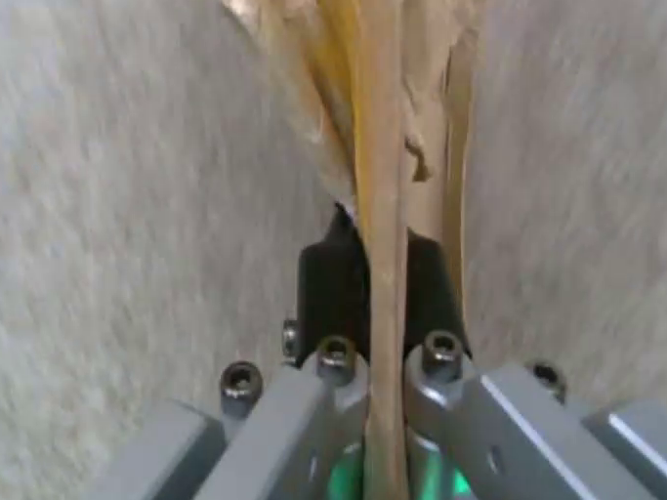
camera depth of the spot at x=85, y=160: 7.0 in.
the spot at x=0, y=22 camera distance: 7.2 in.
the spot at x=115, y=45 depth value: 6.9 in.
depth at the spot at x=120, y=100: 6.9 in.
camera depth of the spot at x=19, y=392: 7.1 in.
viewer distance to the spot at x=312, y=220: 6.5 in.
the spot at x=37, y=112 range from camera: 7.1 in.
